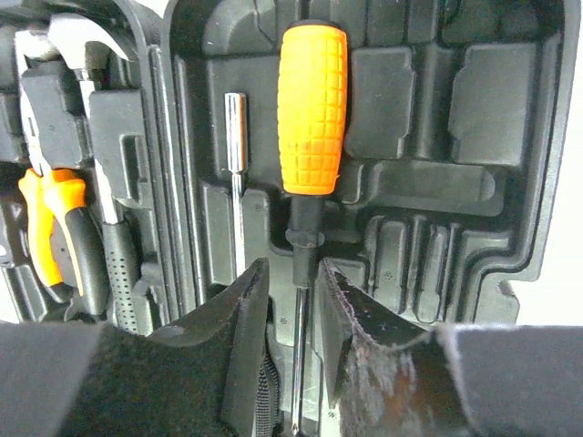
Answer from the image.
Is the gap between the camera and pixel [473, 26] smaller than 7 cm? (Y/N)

N

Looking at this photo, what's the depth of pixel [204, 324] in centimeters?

roughly 8 cm

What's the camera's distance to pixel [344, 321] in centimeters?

roughly 8 cm

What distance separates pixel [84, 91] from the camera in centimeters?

roughly 18 cm

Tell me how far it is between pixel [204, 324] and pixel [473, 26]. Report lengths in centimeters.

roughly 13 cm

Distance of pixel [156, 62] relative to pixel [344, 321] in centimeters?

roughly 13 cm

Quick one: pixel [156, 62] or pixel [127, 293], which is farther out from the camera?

pixel [127, 293]

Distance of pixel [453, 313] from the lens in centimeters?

roughly 14 cm

